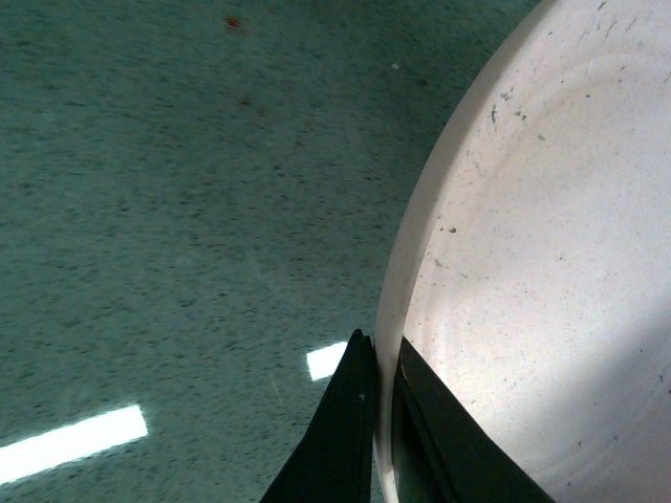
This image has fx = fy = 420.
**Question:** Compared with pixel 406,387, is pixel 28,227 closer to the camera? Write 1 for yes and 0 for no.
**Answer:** 0

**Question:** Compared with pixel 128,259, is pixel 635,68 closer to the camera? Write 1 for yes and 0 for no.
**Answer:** 1

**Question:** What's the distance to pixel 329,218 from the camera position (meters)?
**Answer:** In camera coordinates, pixel 329,218 has a depth of 0.269 meters.

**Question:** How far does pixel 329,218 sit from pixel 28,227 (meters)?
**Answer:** The actual distance between pixel 28,227 and pixel 329,218 is close to 0.166 meters.

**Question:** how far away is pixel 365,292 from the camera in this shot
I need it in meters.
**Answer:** The scene depth at pixel 365,292 is 0.284 meters.

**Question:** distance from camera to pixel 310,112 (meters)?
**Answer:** The photo places pixel 310,112 at a depth of 0.257 meters.

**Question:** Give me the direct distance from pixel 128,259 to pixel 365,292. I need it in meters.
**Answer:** distance from pixel 128,259 to pixel 365,292 is roughly 0.147 meters

